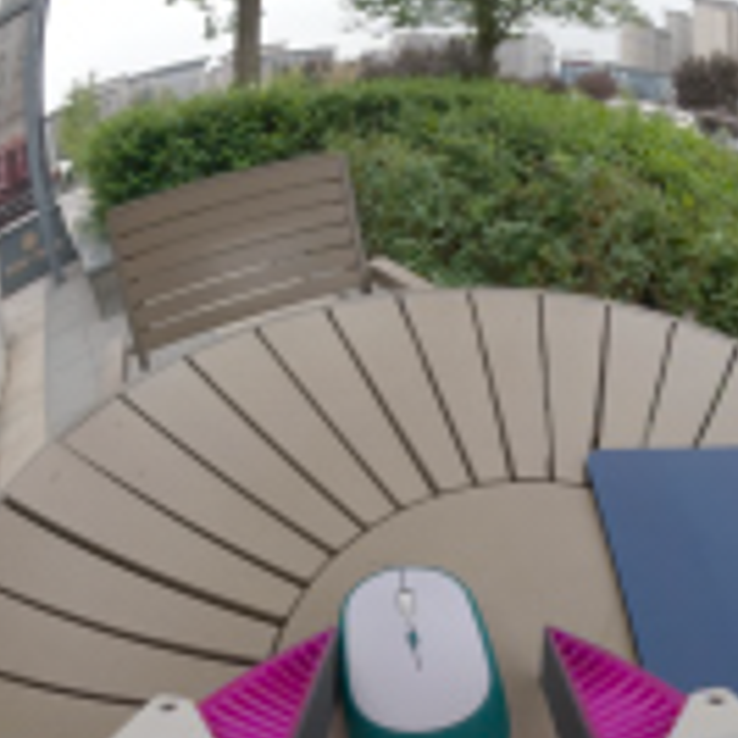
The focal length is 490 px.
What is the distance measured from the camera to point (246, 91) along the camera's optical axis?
2.711 meters

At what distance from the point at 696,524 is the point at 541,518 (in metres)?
0.089

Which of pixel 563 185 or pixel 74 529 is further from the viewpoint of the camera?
pixel 563 185

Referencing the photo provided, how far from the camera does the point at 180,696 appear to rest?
166 mm

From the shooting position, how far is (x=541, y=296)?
1.556 feet

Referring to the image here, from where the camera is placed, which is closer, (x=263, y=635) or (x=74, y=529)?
(x=263, y=635)

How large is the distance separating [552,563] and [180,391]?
305mm

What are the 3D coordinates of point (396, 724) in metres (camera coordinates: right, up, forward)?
(0.005, -0.103, 0.115)

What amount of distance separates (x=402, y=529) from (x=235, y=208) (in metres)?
0.755

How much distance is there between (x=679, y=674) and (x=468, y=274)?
2066 mm

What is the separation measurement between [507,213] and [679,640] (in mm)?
2064

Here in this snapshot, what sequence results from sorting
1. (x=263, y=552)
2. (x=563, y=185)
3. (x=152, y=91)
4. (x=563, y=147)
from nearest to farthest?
(x=263, y=552) < (x=563, y=185) < (x=563, y=147) < (x=152, y=91)

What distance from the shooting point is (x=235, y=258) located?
846mm

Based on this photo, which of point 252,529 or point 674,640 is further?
point 252,529

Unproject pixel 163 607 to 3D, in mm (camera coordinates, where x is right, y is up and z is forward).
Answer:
(-109, -113, 207)

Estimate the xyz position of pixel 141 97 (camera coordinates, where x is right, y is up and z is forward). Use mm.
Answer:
(-1941, 2306, 3136)

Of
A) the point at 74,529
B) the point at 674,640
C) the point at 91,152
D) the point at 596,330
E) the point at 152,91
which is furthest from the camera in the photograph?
the point at 152,91

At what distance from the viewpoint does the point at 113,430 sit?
0.341 m

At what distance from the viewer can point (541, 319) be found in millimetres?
432

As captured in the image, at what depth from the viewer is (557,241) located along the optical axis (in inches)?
68.03

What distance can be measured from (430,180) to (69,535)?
2163 mm

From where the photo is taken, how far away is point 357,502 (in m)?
0.259

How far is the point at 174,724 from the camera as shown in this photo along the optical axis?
0.080m
